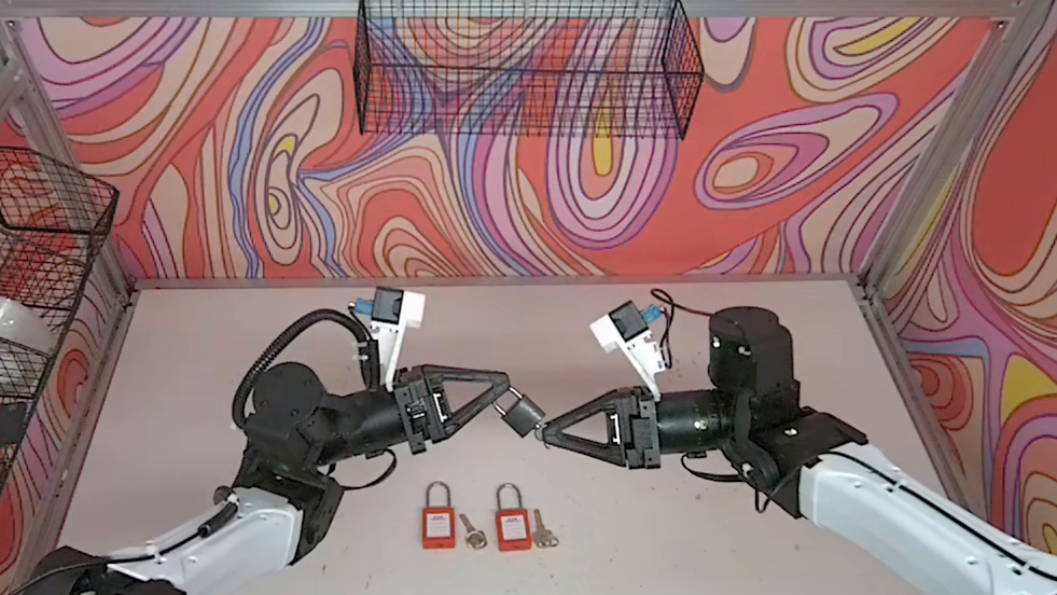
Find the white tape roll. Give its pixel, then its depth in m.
(4, 322), 0.748 m
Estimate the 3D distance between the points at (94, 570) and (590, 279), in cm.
93.9
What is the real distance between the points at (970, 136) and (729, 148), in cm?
30.9
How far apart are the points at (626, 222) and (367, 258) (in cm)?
40.5
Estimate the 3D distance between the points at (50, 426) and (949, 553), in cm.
103.7
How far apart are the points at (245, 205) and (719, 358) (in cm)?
76.1
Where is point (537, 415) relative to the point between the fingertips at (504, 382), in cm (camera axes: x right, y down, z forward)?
3.1, 3.1, 0.6
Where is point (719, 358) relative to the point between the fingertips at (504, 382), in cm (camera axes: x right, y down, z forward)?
18.2, -2.2, -5.3
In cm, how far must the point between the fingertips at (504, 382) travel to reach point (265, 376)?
21.8
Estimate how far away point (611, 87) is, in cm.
105.0
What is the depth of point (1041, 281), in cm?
92.5
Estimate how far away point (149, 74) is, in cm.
101.3
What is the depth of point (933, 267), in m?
1.15
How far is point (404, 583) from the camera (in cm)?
91.8
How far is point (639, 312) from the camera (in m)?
0.72
